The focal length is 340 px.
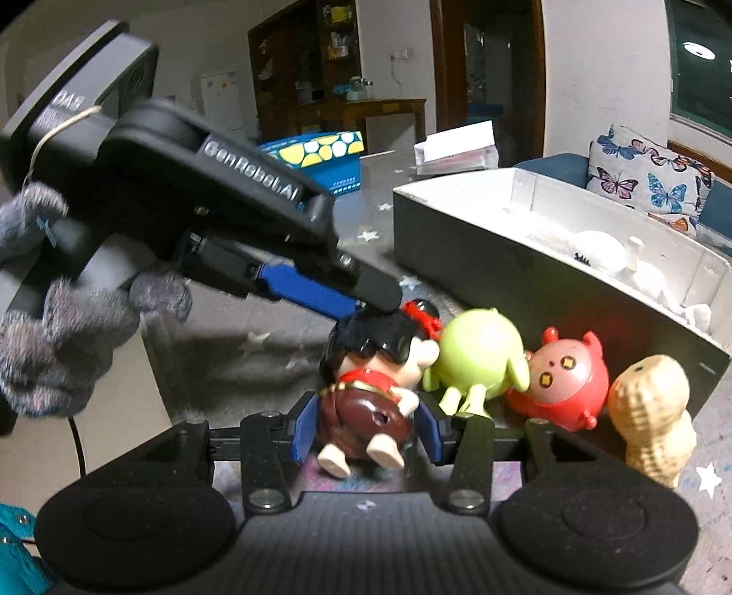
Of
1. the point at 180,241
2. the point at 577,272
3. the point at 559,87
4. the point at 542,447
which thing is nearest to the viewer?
the point at 542,447

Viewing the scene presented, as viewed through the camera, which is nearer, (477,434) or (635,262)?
(477,434)

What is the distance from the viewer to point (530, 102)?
8.950 ft

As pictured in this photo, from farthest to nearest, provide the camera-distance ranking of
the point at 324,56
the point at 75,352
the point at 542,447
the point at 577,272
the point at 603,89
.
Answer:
the point at 324,56 → the point at 603,89 → the point at 577,272 → the point at 75,352 → the point at 542,447

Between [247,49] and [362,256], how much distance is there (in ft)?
15.980

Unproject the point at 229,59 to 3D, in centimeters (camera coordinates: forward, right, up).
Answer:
(322.3, -178.5, 336.1)

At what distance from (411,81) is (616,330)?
8.957 feet

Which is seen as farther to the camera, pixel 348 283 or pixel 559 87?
pixel 559 87

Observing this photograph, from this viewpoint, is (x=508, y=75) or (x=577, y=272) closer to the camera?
(x=577, y=272)

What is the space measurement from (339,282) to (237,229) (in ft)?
0.159

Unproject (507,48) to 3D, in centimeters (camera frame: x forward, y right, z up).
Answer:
(262.1, 155.8, 296.1)

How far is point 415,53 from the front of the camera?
1992 millimetres

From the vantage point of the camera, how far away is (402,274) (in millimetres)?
300

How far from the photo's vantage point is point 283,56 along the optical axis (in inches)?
124.98

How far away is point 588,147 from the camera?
148.5 centimetres

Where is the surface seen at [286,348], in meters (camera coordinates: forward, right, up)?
(0.235, -0.056, -0.022)

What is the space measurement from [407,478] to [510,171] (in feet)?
1.141

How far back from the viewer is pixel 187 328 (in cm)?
26.2

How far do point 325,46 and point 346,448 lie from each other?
3.823m

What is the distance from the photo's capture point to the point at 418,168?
0.526 metres

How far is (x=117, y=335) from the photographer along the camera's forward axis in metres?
0.110

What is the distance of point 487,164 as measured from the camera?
469 mm

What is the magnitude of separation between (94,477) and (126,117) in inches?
4.02
